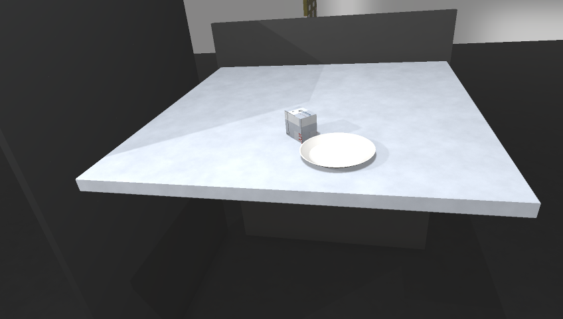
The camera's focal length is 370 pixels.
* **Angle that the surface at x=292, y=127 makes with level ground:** 90 degrees
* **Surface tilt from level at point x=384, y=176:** 0 degrees
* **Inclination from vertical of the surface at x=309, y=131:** 0 degrees
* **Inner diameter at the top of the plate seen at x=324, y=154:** 13.6cm
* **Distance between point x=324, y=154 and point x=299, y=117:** 9.2cm
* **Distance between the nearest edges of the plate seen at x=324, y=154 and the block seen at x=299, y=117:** 1.3cm
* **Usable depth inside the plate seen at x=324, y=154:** 1.1cm
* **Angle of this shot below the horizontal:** 29 degrees
